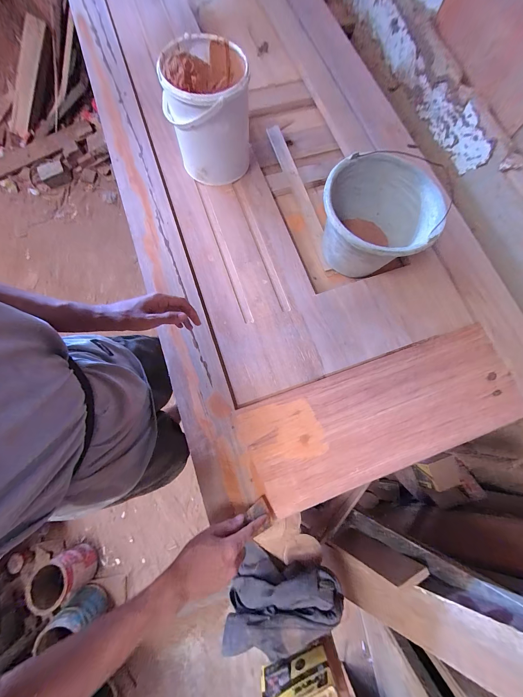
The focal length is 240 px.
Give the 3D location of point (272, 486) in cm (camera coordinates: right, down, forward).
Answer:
(2.1, 26.5, 46.4)

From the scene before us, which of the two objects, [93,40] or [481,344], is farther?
[93,40]

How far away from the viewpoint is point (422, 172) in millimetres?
529

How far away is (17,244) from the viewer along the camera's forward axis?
163.1 cm

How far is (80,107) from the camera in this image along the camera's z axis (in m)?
1.686

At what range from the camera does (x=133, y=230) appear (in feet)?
1.957

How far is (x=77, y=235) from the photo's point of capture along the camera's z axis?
65.69 inches

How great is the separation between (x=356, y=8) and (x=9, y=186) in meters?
2.272

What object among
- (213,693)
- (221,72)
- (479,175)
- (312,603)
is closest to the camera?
(312,603)

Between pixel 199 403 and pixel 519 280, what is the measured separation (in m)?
0.940

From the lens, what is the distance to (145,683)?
1.112 meters

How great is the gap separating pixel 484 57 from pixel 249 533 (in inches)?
52.41

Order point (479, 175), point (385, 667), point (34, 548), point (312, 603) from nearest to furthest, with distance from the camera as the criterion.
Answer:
point (312, 603) → point (479, 175) → point (385, 667) → point (34, 548)

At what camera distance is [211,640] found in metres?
1.148

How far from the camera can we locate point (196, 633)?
1.160 meters

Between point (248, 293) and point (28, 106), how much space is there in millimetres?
2562

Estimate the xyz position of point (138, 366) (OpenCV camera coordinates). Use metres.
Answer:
(-0.290, 0.042, 0.569)

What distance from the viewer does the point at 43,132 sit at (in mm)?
1720

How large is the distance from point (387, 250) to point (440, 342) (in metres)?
0.258

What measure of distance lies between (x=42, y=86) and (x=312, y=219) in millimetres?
2526

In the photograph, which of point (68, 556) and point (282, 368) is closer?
point (282, 368)

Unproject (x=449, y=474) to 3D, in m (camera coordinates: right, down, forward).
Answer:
(0.752, 0.503, 0.967)

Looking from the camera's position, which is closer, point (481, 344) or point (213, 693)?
point (481, 344)
